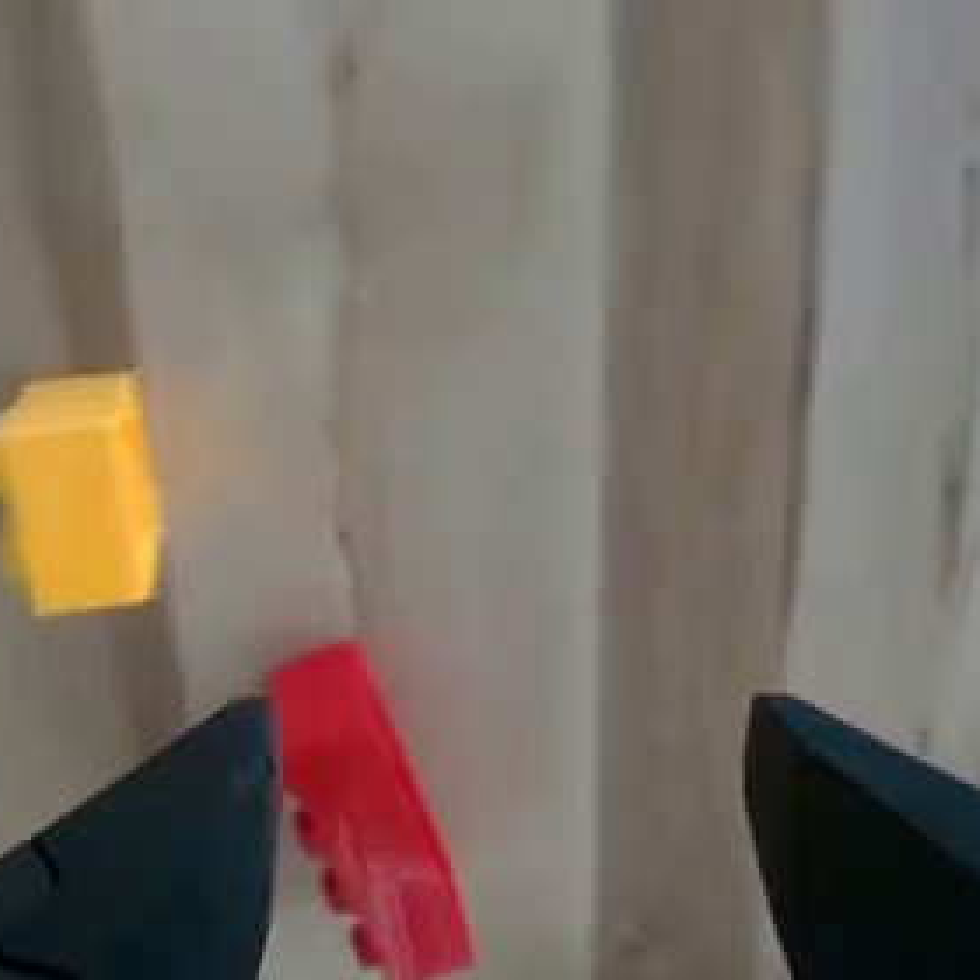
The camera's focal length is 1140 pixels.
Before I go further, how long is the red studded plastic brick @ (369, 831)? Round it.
3 in
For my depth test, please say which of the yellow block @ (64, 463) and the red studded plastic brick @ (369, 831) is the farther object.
the red studded plastic brick
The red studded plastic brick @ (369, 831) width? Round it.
1 in
